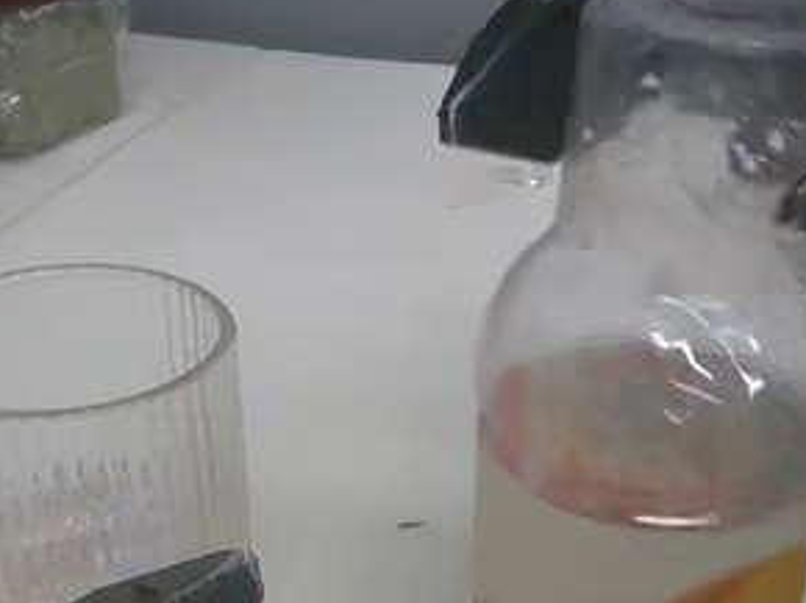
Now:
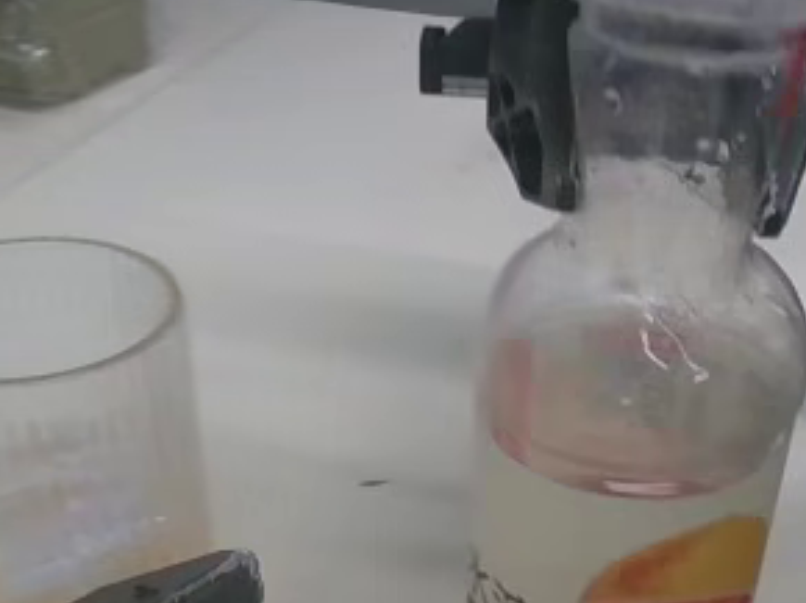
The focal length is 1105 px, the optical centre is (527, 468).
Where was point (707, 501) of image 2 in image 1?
moved
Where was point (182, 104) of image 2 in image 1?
[158, 152]
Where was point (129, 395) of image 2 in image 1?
[176, 431]
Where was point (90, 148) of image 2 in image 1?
[67, 198]
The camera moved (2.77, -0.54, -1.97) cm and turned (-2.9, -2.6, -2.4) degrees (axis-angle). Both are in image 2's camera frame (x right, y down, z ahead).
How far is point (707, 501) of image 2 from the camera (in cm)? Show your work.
Match in image 1: it moved, so can't triangulate
Depth ~ 19.5 cm
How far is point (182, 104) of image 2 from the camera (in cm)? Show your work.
Match in image 1: (158, 152)
Lens distortion: small
With the camera's turn undone = (158, 152) rotated by (2.9, 2.6, 2.4) degrees = (222, 81)
Parallax in x = 222 - 182 = 40 px
Pixels from centre = 222 - 527 = -305 px
Depth = (focal length * move right - pixels from centre * move ahead) / parallax = (1105 * 2.77 - (-305) * (-1.97)) / 40 = (3060.85 - 600.85) / 40 = 2460 / 40 = 61.5 cm
